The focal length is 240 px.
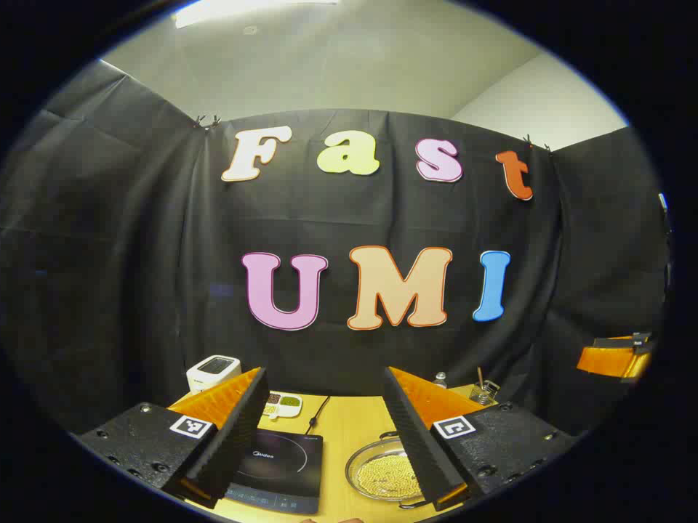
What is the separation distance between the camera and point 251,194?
0.74 meters

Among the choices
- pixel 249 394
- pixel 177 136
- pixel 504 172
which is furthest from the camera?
pixel 504 172

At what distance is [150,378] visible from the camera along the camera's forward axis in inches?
19.98

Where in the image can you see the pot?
[381,472]

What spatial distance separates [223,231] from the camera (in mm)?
736

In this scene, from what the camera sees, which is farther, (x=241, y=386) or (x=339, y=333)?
(x=339, y=333)

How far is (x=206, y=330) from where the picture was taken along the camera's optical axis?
0.71 metres

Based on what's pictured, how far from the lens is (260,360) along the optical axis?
0.72 m

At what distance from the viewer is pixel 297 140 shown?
0.77m

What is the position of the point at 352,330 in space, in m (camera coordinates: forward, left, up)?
(0.721, -0.016, -0.254)

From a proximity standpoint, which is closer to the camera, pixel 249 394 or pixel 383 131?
pixel 249 394

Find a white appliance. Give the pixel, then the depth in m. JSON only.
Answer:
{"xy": [213, 371], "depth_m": 0.539}

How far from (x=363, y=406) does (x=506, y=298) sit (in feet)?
2.26

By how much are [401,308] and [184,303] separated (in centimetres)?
78.4

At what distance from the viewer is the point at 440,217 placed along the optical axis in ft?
2.42

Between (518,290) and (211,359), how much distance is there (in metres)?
1.17

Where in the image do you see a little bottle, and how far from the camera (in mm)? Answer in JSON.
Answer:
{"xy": [440, 379], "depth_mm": 582}

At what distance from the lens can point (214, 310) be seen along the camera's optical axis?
0.72 meters

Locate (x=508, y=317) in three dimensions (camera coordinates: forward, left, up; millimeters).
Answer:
(744, -641, -243)

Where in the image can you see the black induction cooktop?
(279, 464)

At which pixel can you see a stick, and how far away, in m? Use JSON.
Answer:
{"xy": [480, 375], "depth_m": 0.734}

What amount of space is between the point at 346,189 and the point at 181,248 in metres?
0.67
